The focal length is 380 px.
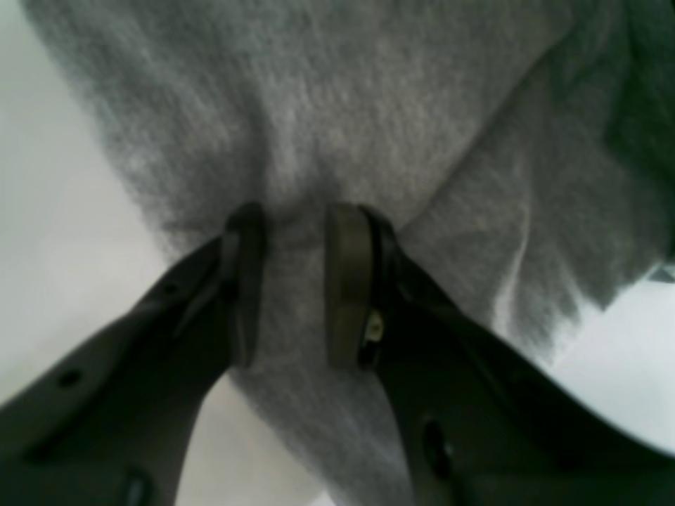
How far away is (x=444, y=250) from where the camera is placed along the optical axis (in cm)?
12.7

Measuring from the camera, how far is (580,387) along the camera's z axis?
176 millimetres

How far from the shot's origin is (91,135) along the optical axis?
106 mm

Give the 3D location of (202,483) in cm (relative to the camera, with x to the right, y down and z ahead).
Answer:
(-4.2, 7.2, 11.5)

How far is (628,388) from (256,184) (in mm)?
192

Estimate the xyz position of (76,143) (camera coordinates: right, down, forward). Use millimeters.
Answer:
(-76, -32, 105)

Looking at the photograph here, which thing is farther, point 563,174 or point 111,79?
point 563,174

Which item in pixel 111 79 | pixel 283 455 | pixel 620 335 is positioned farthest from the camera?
pixel 620 335

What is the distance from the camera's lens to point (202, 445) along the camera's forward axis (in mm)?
116

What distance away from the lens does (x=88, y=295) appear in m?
0.105

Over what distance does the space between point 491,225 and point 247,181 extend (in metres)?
0.080

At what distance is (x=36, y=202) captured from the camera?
0.101m

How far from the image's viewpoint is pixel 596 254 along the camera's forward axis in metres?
0.146

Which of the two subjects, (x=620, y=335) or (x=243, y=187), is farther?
(x=620, y=335)

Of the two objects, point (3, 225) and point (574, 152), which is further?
point (574, 152)

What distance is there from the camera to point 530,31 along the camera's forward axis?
0.462 feet

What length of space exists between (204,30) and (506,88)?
0.327 feet

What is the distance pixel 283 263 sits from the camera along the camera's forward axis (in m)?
0.111

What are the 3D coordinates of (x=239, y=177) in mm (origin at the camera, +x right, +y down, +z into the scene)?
(-27, -21, 103)

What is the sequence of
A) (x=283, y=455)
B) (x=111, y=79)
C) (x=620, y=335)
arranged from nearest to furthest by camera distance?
(x=111, y=79), (x=283, y=455), (x=620, y=335)

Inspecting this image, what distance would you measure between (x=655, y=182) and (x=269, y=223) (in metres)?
0.148

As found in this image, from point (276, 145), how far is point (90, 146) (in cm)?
5.6
